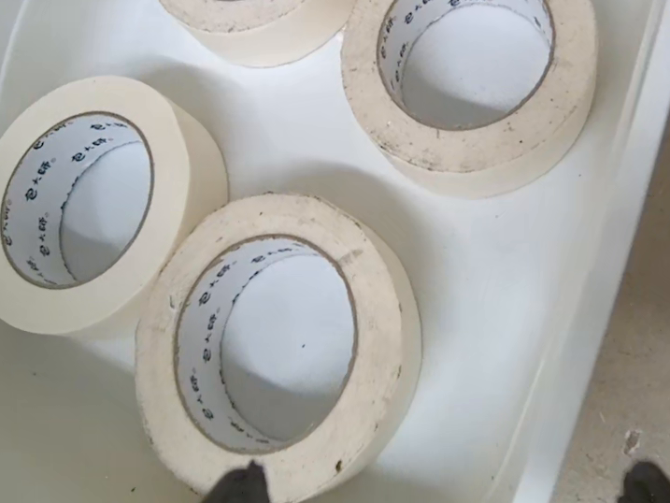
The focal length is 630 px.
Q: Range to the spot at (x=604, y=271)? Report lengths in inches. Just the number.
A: 7.1
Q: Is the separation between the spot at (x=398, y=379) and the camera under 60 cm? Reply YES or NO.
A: YES
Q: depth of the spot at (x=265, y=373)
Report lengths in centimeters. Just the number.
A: 30.9
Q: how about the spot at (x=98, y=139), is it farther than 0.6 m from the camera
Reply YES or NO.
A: NO
